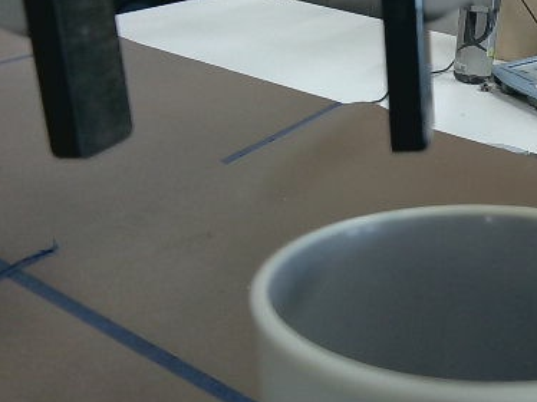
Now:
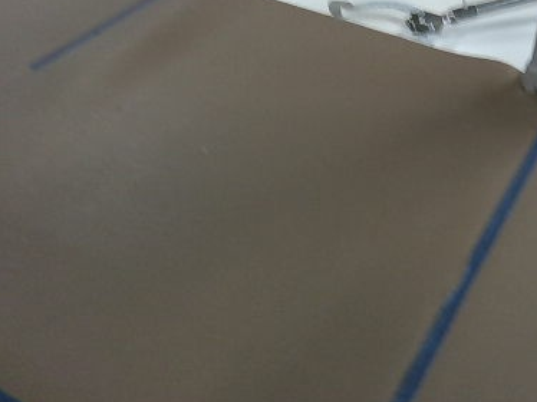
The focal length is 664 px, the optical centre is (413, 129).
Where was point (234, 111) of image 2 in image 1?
[403, 204]
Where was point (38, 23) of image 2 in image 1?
[220, 131]
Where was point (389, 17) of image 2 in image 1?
hidden
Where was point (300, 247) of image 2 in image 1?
hidden
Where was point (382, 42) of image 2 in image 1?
[519, 161]
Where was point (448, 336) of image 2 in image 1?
out of view
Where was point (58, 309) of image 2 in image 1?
hidden
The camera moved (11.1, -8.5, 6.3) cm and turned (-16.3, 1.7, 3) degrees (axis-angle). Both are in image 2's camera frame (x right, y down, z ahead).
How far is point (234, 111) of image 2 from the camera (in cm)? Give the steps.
Same point in image 1: (403, 204)
Lens distortion: small
Corrected for the turn = (403, 204) rotated by (16.3, -1.7, -3) degrees = (382, 15)
Shift in x = 382 - 234 = 148 px
Pixels from centre = 382 - 413 = -31 px
Depth = (focal length × move right - pixels from centre × move ahead) / shift = (664 × 11.1 - (-31) × 6.3) / 148 = (7370.4 - (-195.3)) / 148 = 7565.7 / 148 = 51.1 cm
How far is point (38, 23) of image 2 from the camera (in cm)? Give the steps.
Same point in image 1: (220, 131)
Lens distortion: small
Corrected for the turn = (220, 131) rotated by (16.3, -1.7, -3) degrees = (186, -52)
Shift in x = 186 - 38 = 148 px
Pixels from centre = 186 - 413 = -227 px
Depth = (focal length × move right - pixels from centre × move ahead) / shift = (664 × 11.1 - (-227) × 6.3) / 148 = (7370.4 - (-1430.1)) / 148 = 8800.5 / 148 = 59.5 cm
